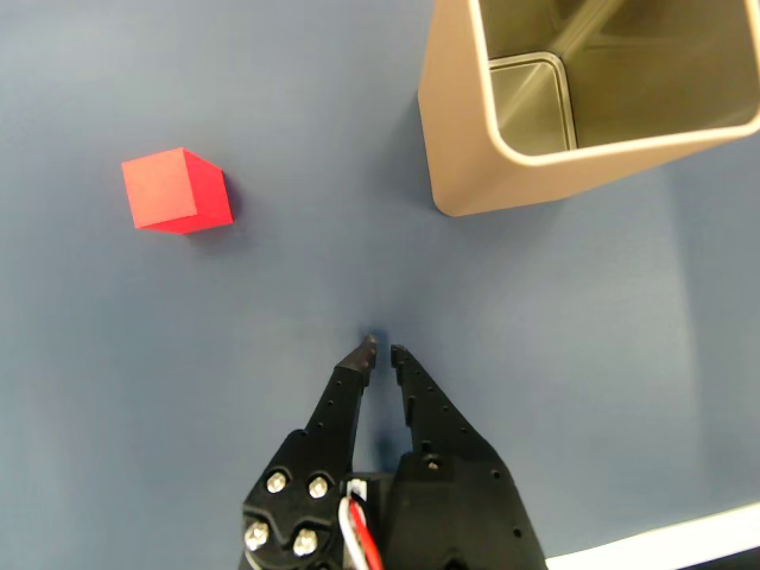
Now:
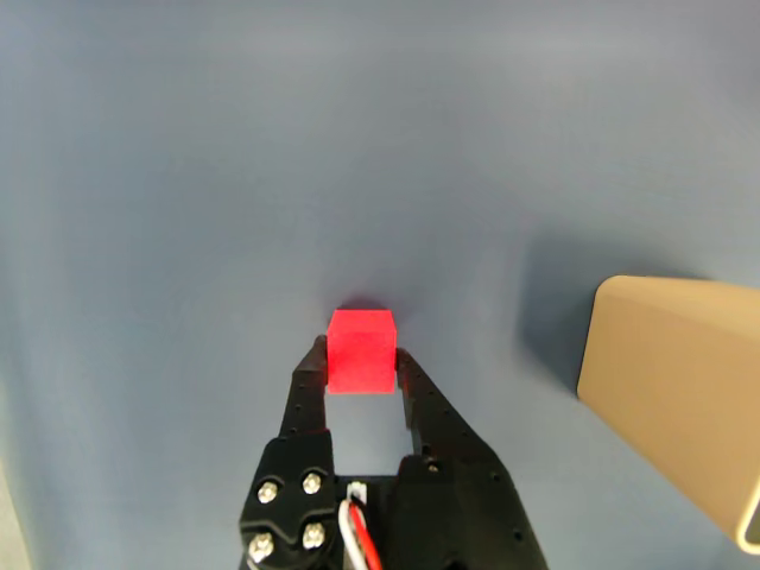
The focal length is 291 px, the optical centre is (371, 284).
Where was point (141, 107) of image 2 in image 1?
out of view
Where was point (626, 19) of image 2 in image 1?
out of view
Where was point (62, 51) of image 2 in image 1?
out of view
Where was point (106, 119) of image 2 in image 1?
out of view
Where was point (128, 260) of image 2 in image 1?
out of view
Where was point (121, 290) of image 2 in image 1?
out of view
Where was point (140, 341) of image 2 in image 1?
out of view
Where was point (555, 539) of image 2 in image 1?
hidden
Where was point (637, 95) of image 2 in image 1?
out of view
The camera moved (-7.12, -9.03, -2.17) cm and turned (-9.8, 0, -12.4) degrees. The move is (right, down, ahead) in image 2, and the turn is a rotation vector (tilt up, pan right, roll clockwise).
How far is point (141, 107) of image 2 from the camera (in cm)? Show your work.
Same point in image 1: out of view, so can't triangulate
Depth by eye ≈ 13.4 cm
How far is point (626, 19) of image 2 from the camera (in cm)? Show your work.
Same point in image 1: out of view, so can't triangulate
Depth by eye ≈ 11.6 cm
